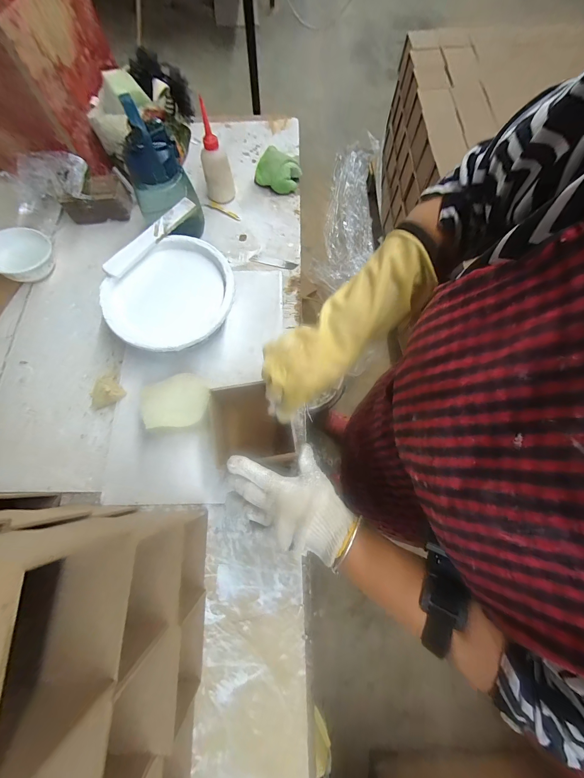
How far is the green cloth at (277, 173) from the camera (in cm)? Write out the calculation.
Edge pixels: (257, 162), (299, 182)
Physical span ~ 10.7 cm
Span in the image = sqrt((299 - 257)**2 + (182 - 162)**2) = 47 px
Focal length ~ 290 px
Depth = focal length * physical span / span in the image = 290 * 10.7 / 47 = 66.0 cm
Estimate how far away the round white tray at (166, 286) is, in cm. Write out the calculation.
Edge pixels: (99, 293), (234, 293)
Physical span ~ 23.7 cm
Span in the image = 234 - 99 = 135 px
Depth = focal length * physical span / span in the image = 290 * 23.7 / 135 = 50.9 cm
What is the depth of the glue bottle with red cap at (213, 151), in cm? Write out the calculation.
Edge pixels: (200, 95), (220, 204)
Physical span ~ 23.1 cm
Span in the image = sqrt((220 - 200)**2 + (204 - 95)**2) = 111 px
Depth = focal length * physical span / span in the image = 290 * 23.1 / 111 = 60.4 cm
